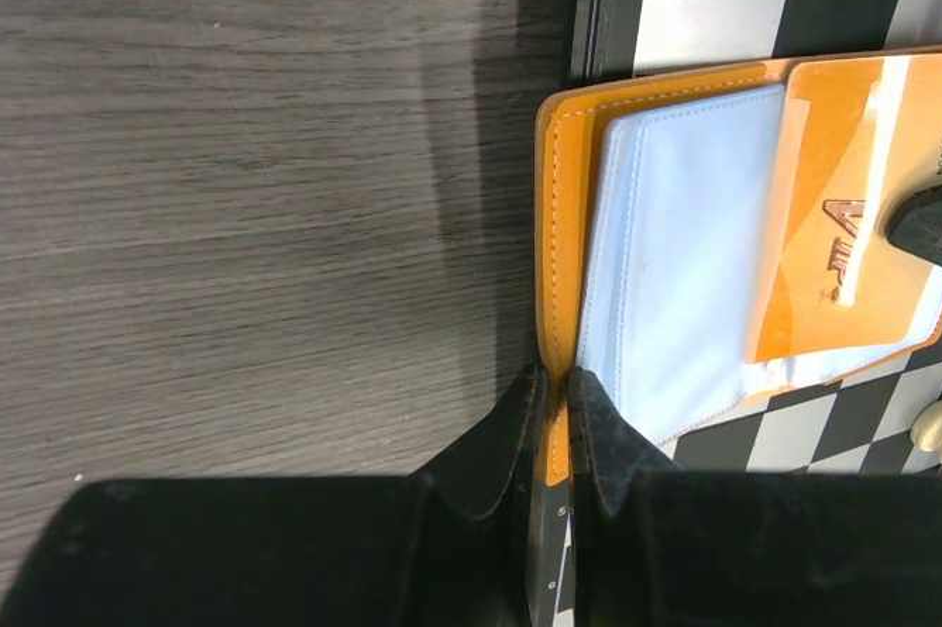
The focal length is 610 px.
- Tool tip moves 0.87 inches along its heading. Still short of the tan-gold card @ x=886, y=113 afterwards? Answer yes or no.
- Yes
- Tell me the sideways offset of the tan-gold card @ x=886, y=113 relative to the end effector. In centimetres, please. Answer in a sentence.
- The horizontal offset in the image from the tool tip to the tan-gold card @ x=886, y=113 is 8.1 centimetres to the right.
